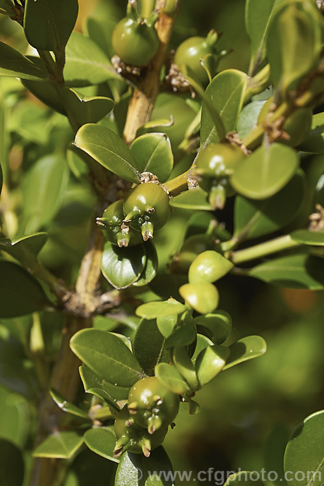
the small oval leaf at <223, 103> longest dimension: 1.2 cm.
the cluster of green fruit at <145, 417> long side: 1.2 cm.
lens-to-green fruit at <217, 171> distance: 9.6 cm.
